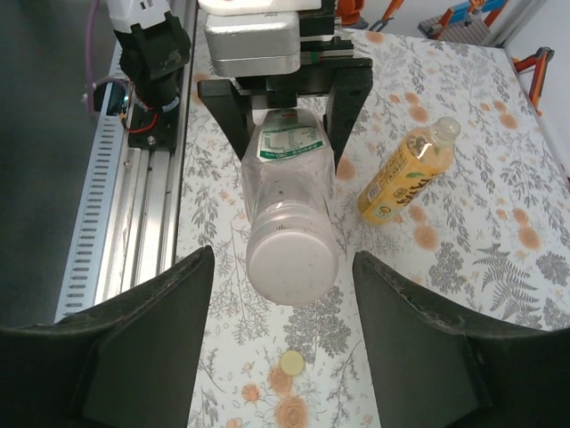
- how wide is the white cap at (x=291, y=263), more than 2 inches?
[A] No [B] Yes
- A
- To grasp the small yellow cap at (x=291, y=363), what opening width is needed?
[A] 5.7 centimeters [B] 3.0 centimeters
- B
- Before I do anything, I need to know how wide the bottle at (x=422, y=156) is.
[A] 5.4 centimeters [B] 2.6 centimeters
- A
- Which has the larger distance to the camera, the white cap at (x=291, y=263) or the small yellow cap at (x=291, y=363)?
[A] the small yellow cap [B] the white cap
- A
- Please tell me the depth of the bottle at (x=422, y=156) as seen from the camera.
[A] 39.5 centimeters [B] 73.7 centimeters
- A
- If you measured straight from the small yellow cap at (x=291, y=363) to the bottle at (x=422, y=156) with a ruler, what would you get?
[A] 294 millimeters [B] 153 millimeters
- A
